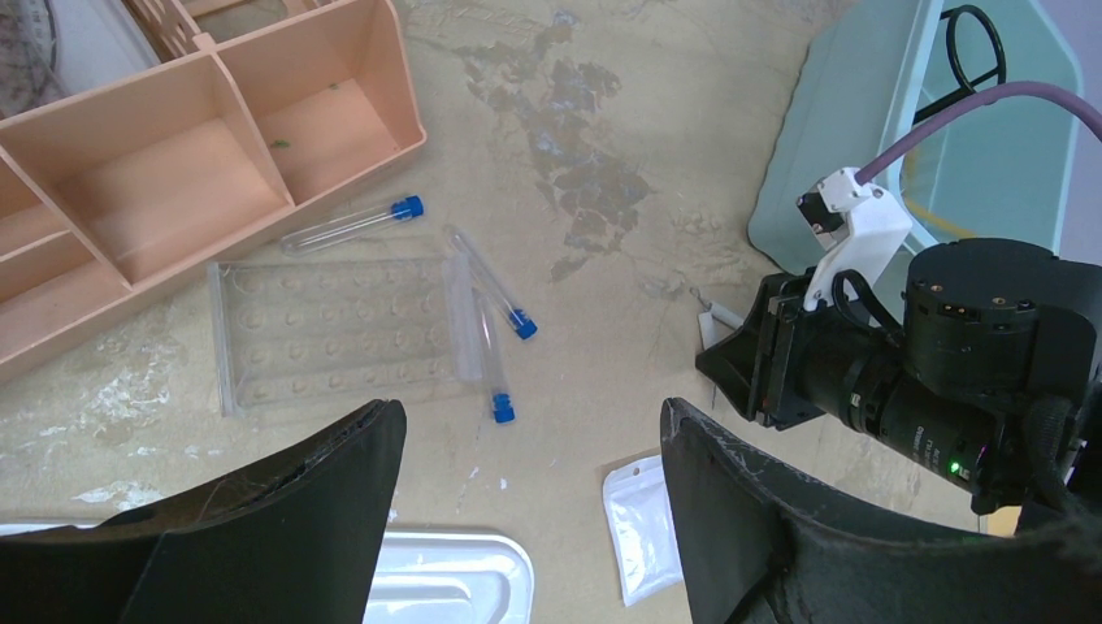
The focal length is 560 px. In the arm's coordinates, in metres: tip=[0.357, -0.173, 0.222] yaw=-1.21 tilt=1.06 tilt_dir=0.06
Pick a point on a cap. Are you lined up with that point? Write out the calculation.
Cap: pixel (407, 208)
Where the gripper would land if it went straight down: (383, 406)
Offset right in the image: about 0.006 m
Offset up in the image: about 0.118 m
Image right, in the arm's axes = (cos(yaw), sin(yaw)) = (cos(-1.21), sin(-1.21)) = (0.353, -0.936)
Image up, in the arm's axes = (-sin(yaw), cos(yaw)) = (0.936, 0.353)
Move = offset right * image right + offset up * image up = 0.006 * (0.353, -0.936) + 0.118 * (0.936, 0.353) = (0.113, 0.036) m
New position = tip + move = (0.357, -0.173) + (0.113, 0.036) = (0.470, -0.137) m
Distance to move = sqrt(0.113^2 + 0.036^2) = 0.119 m
Lined up (within 0.02 m)? 0.119 >= 0.02, so no
